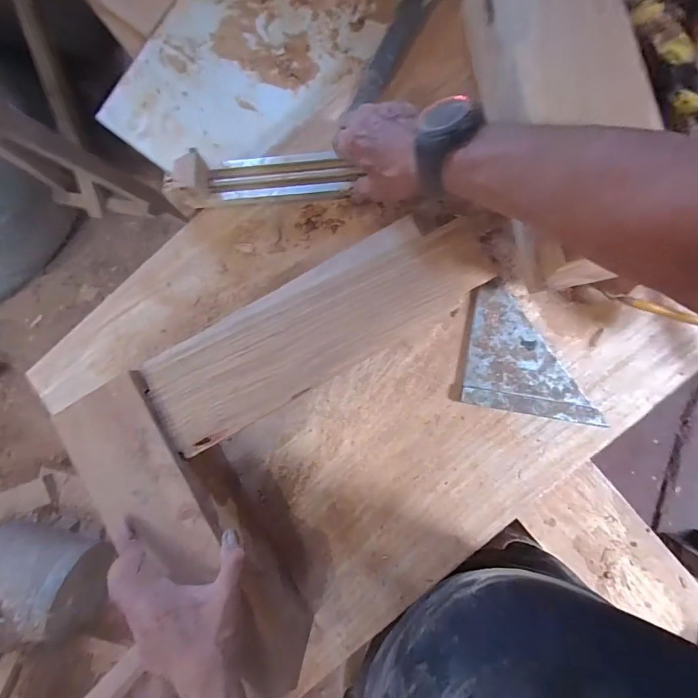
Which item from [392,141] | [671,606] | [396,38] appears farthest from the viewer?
[671,606]

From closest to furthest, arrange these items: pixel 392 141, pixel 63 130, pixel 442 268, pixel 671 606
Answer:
pixel 392 141 → pixel 442 268 → pixel 671 606 → pixel 63 130

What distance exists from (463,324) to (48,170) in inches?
46.21

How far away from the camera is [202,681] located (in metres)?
0.329

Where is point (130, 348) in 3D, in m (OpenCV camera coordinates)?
(-0.293, 0.000, 0.511)

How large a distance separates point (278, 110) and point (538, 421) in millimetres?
529

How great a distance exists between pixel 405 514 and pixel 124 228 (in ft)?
4.442

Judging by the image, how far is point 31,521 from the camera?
1.189m

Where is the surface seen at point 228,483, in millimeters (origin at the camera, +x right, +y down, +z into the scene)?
(-146, 162, 462)

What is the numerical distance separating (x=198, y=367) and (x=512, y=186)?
332 millimetres

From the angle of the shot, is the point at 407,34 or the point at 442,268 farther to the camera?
the point at 407,34

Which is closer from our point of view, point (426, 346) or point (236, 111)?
point (426, 346)

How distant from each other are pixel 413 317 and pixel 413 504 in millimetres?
231

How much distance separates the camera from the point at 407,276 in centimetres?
40.0

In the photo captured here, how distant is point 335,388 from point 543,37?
40.0 cm

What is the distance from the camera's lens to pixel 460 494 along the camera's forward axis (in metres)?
0.460

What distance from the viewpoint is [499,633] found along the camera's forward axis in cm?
26.5

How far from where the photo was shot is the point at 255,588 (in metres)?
0.418

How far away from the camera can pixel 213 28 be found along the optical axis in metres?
0.530

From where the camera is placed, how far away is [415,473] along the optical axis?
46.8cm

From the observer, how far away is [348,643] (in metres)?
0.470

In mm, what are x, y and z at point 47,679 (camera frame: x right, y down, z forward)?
(-927, 1016, 1174)

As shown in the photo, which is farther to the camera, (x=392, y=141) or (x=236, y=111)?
(x=236, y=111)
